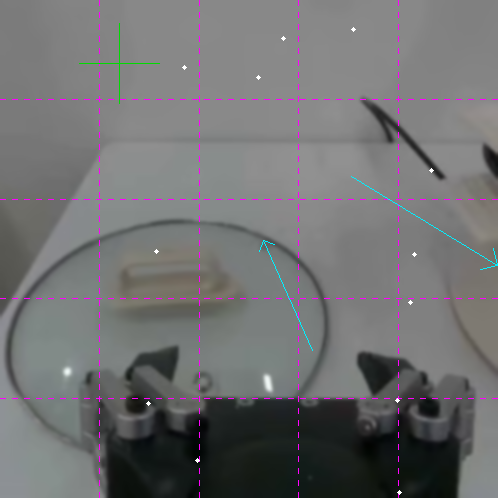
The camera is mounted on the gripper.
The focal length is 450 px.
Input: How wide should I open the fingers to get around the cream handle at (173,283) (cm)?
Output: 4.5 cm.
